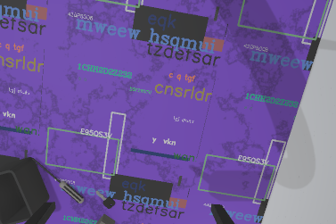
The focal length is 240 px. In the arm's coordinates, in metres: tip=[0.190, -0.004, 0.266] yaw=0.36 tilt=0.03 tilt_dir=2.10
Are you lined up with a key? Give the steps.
Key: pixel (106, 201)
Spot straight below the gripper: (144, 124)
Gap right in the image ≈ -0.078 m
Gap up in the image ≈ -0.164 m
Image right, in the arm's axes = (cos(yaw), sin(yaw)) = (cos(0.36), sin(0.36)) = (0.936, 0.352)
Image up, in the arm's axes = (-sin(yaw), cos(yaw)) = (-0.352, 0.936)
Move = gap right × image right + gap up × image up = -0.078 × (0.936, 0.352) + (-0.164) × (-0.352, 0.936) = (-0.015, -0.181) m
Goal = tip + move = (0.190, -0.004) + (-0.015, -0.181) = (0.175, -0.185) m
Distance to move = √((-0.015)² + (-0.181)²) = 0.182 m
Lined up (within 0.02 m)? 0.182 ≥ 0.02, so no
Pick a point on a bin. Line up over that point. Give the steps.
Bin: pixel (9, 193)
Spot straight below the gripper: (144, 124)
Gap right in the image ≈ -0.269 m
Gap up in the image ≈ -0.138 m
Image right, in the arm's axes = (cos(yaw), sin(yaw)) = (cos(0.36), sin(0.36)) = (0.936, 0.352)
Image up, in the arm's axes = (-sin(yaw), cos(yaw)) = (-0.352, 0.936)
Move = gap right × image right + gap up × image up = -0.269 × (0.936, 0.352) + (-0.138) × (-0.352, 0.936) = (-0.203, -0.224) m
Goal = tip + move = (0.190, -0.004) + (-0.203, -0.224) = (-0.013, -0.228) m
Distance to move = √((-0.203)² + (-0.224)²) = 0.302 m
Already lined up (within 0.02 m)? 0.302 ≥ 0.02, so no
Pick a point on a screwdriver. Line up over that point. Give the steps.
Screwdriver: pixel (65, 187)
Spot straight below the gripper: (144, 124)
Gap right in the image ≈ -0.158 m
Gap up in the image ≈ -0.127 m
Image right, in the arm's axes = (cos(yaw), sin(yaw)) = (cos(0.36), sin(0.36)) = (0.936, 0.352)
Image up, in the arm's axes = (-sin(yaw), cos(yaw)) = (-0.352, 0.936)
Move = gap right × image right + gap up × image up = -0.158 × (0.936, 0.352) + (-0.127) × (-0.352, 0.936) = (-0.103, -0.174) m
Goal = tip + move = (0.190, -0.004) + (-0.103, -0.174) = (0.087, -0.178) m
Distance to move = √((-0.103)² + (-0.174)²) = 0.202 m
Already lined up (within 0.02 m)? 0.202 ≥ 0.02, so no
